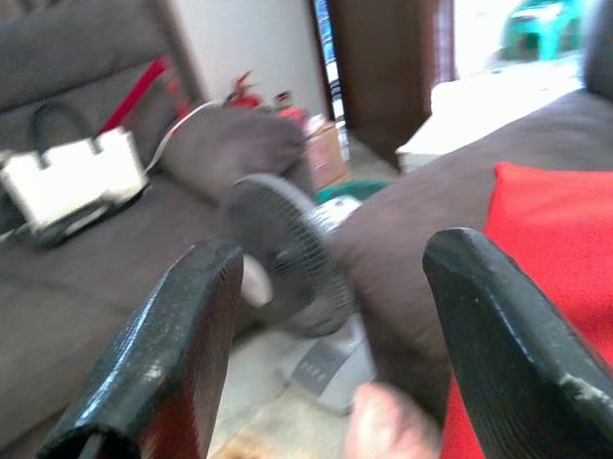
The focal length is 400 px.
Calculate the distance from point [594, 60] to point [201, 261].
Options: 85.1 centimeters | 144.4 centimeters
85.1 centimeters
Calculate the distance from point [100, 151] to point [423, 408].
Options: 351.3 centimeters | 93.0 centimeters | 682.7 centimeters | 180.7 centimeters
93.0 centimeters
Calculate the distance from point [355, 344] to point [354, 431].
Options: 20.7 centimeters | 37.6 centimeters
37.6 centimeters
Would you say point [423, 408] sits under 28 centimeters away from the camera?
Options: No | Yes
No
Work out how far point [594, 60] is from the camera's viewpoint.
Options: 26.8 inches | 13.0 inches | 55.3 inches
26.8 inches
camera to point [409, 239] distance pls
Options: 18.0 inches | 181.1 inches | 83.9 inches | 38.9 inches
18.0 inches
